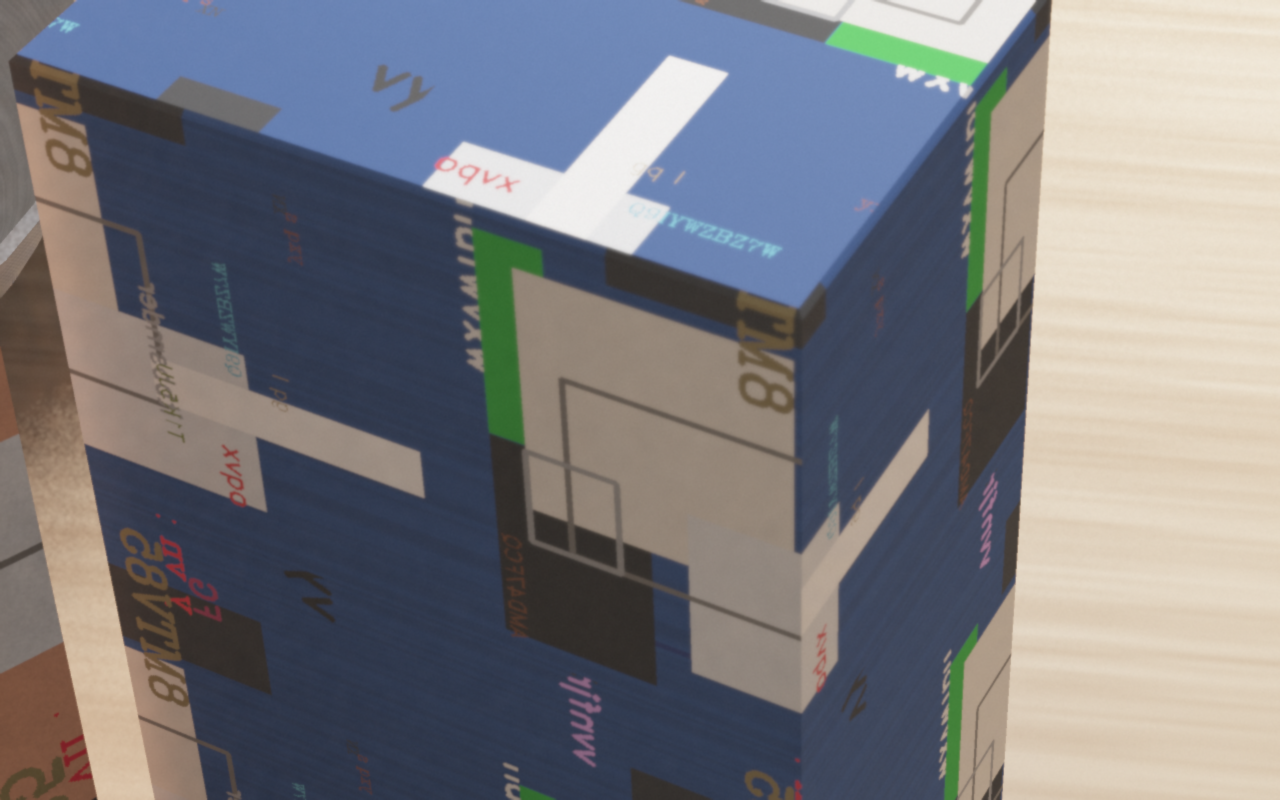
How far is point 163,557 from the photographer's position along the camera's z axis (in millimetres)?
437

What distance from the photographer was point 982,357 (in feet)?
1.351

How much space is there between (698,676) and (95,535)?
0.621 feet

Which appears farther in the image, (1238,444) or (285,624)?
(1238,444)

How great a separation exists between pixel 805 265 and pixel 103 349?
0.104 metres

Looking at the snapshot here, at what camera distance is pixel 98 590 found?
0.548 meters

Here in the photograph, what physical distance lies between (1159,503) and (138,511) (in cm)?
19.5

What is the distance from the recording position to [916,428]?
396 mm

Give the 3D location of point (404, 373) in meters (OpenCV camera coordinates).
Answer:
(-0.028, -0.003, 0.388)

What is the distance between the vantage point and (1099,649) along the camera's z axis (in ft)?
1.740

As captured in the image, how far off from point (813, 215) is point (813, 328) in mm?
15

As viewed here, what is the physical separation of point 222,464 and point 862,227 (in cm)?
10.0

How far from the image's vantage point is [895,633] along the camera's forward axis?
0.415m

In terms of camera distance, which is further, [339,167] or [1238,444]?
[1238,444]

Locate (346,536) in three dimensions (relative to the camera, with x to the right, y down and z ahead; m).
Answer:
(-0.037, 0.017, 0.414)

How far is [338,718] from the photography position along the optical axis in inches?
17.32

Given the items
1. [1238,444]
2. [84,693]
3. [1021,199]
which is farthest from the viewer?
[1238,444]

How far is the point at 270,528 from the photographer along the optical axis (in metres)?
0.421

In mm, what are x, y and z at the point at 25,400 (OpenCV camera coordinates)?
(-108, 0, 583)

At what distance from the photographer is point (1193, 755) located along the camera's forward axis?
1.684ft

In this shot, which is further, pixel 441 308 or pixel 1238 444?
pixel 1238 444

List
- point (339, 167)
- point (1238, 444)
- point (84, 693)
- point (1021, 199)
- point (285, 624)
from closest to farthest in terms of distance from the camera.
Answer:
point (339, 167) → point (1021, 199) → point (285, 624) → point (84, 693) → point (1238, 444)

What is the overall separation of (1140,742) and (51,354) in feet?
0.682
